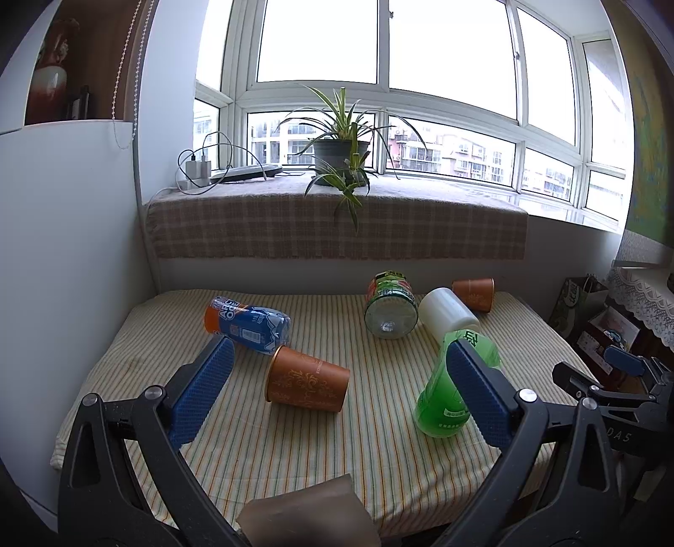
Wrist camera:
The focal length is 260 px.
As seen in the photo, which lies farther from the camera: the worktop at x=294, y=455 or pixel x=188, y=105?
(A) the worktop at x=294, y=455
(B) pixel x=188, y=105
B
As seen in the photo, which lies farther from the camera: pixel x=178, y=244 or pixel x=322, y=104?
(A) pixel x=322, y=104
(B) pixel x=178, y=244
A
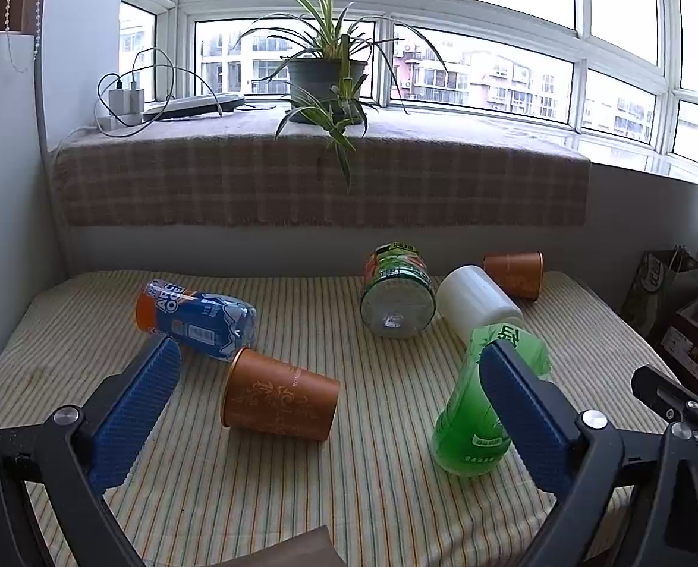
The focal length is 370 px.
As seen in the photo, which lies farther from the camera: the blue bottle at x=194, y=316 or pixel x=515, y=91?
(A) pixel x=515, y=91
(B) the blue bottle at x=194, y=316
A
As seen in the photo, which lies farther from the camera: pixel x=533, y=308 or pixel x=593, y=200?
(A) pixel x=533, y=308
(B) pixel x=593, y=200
B
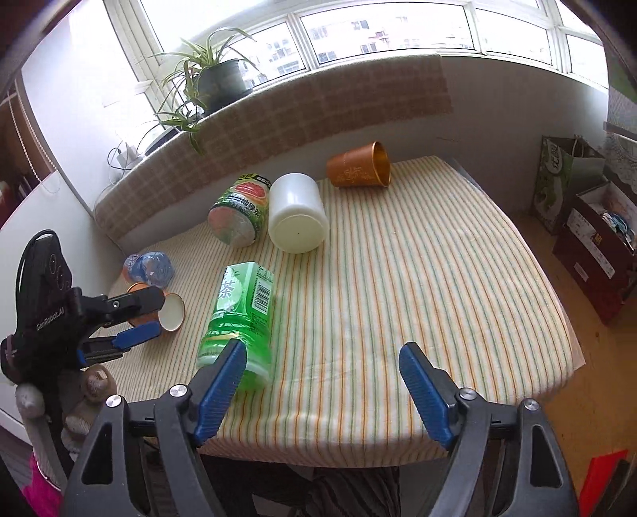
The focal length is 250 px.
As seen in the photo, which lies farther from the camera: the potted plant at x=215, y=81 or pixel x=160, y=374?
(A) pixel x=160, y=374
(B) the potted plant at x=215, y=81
B
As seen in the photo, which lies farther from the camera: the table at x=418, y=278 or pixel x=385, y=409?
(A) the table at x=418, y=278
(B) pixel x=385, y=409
A
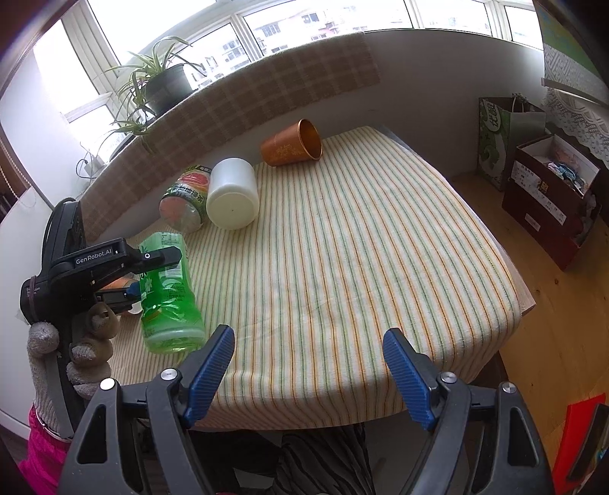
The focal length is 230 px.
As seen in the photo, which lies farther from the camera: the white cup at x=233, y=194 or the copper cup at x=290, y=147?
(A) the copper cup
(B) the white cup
A
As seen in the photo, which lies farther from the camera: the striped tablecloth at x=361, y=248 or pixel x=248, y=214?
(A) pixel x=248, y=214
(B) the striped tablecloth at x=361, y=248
A
